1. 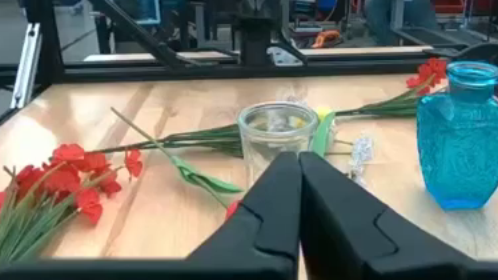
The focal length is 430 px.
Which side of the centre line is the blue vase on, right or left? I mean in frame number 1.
right
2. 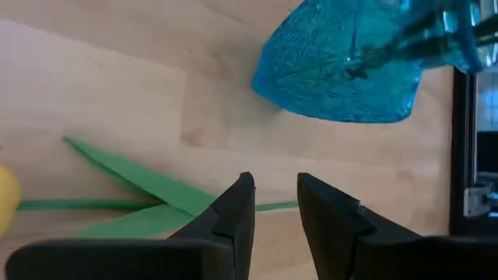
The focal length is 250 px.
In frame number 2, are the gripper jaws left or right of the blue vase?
left
